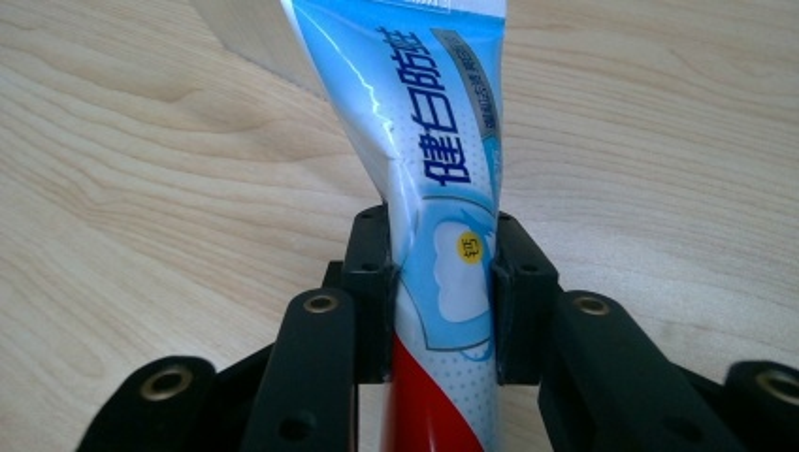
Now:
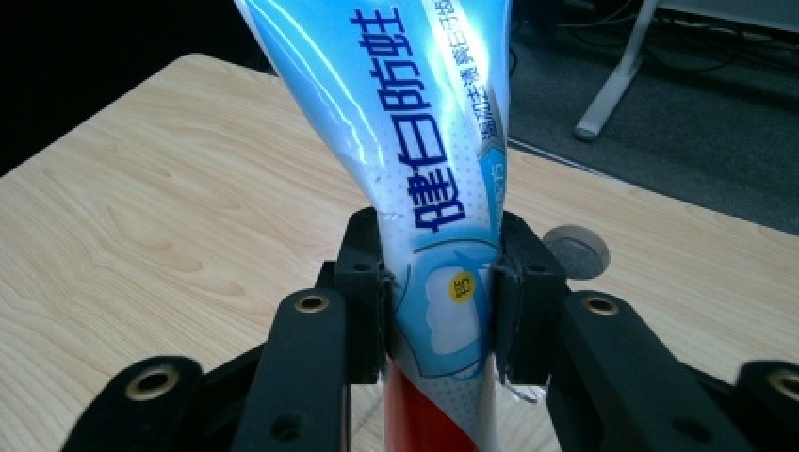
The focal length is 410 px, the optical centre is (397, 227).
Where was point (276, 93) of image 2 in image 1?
out of view
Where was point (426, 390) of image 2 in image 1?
moved
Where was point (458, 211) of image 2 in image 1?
moved
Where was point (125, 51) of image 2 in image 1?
out of view
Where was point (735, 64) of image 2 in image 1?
out of view
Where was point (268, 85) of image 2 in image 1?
out of view
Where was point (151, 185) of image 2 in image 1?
out of view
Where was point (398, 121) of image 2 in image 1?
moved
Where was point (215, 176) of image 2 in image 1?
out of view
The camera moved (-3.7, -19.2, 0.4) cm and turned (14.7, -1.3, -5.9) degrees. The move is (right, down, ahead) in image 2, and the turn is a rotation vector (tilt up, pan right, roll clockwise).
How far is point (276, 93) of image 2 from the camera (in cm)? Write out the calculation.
Same point in image 1: out of view, so can't triangulate
Depth by eye ≈ 47.3 cm
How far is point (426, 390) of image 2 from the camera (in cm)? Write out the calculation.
Same point in image 1: it moved, so can't triangulate
Depth by eye ≈ 8.6 cm
